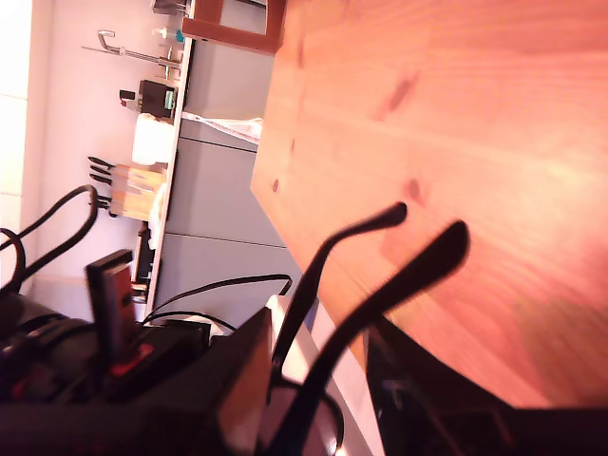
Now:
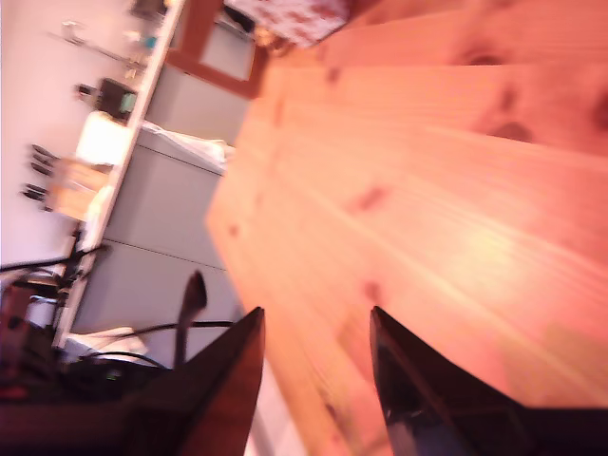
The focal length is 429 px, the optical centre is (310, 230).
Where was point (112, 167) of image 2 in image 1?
[165, 166]
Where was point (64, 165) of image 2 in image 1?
[120, 172]
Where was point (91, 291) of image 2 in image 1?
[163, 283]
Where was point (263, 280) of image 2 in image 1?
[306, 222]
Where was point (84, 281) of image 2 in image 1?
[155, 276]
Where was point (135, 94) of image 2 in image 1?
[173, 91]
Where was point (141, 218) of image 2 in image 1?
[197, 209]
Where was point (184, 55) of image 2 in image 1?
[202, 21]
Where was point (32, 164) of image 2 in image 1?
[91, 175]
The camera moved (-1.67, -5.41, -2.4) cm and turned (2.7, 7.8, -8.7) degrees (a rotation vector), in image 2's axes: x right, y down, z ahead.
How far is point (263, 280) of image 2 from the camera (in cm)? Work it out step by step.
Same point in image 1: (306, 222)
Lens distortion: small
Corrected for the turn = (306, 222) rotated by (-2.7, -7.8, 8.7) degrees = (247, 237)
Shift in y = 237 - 280 = -43 px
Pixels from centre = 237 - 230 = 7 px
Depth = (focal length × move down - pixels from centre × move ahead) / shift = (429 × (-5.41) - 7 × (-2.4)) / (-43) = (-2320.89 - (-16.8)) / (-43) = -2304.09 / (-43) = 53.6 cm
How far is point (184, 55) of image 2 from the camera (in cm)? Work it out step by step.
Same point in image 1: (202, 21)
Lens distortion: small
Corrected for the turn = (202, 21) rotated by (-2.7, -7.8, 8.7) degrees = (173, 19)
Shift in y = 19 - 55 = -36 px
Pixels from centre = 19 - 230 = -211 px
Depth = (focal length × move down - pixels from centre × move ahead) / shift = (429 × (-5.41) - (-211) × (-2.4)) / (-36) = (-2320.89 - 506.4) / (-36) = -2827.29 / (-36) = 78.5 cm
